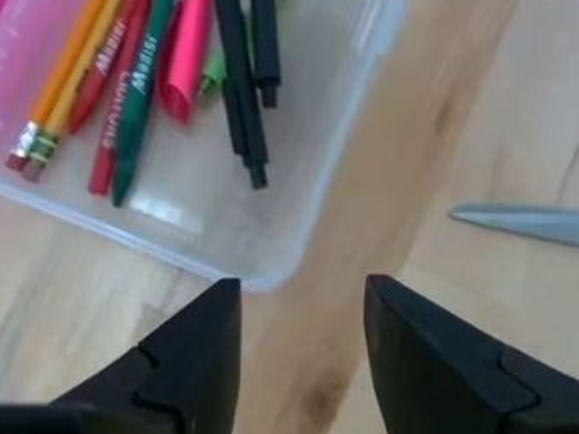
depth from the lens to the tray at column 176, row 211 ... 0.21 metres.
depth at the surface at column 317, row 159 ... 0.22 metres.
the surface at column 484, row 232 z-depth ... 0.22 metres.
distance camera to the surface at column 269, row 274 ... 0.19 metres.
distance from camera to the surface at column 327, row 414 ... 0.21 metres.
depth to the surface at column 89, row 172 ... 0.22 metres.
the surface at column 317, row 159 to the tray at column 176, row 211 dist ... 0.06 metres.
